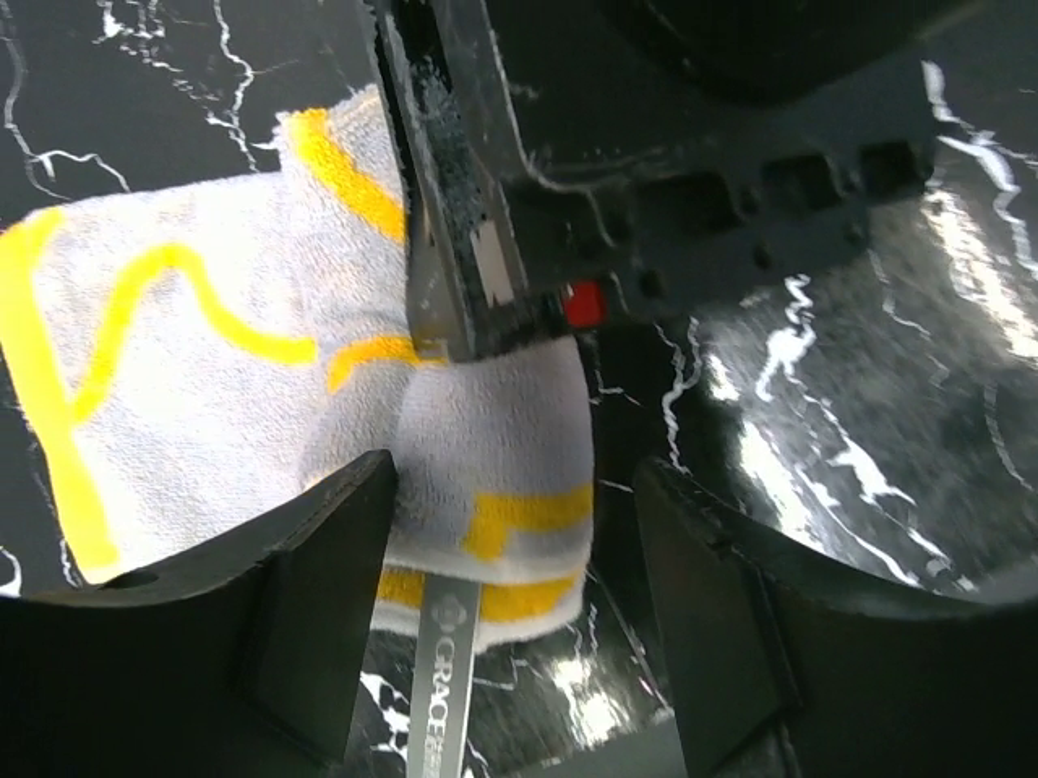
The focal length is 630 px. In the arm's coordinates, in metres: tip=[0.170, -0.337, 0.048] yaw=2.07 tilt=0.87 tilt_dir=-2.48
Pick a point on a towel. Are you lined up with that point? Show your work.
Towel: at (206, 344)
Spot straight below the gripper: (513, 476)
Gap right in the image ≈ -0.106 m
Gap up in the image ≈ 0.034 m
Image right, in the arm's axes = (cos(yaw), sin(yaw)) = (cos(2.07), sin(2.07)) = (-0.479, 0.878)
Image up, in the arm's axes = (-sin(yaw), cos(yaw)) = (-0.878, -0.479)
Move = gap right × image right + gap up × image up = -0.106 × (-0.479, 0.878) + 0.034 × (-0.878, -0.479) = (0.021, -0.109) m
Target = tip + move = (0.170, -0.337) + (0.021, -0.109) = (0.191, -0.446) m
Distance to move = √(0.021² + (-0.109)²) = 0.111 m
Lined up (within 0.02 m)? 0.111 ≥ 0.02, so no
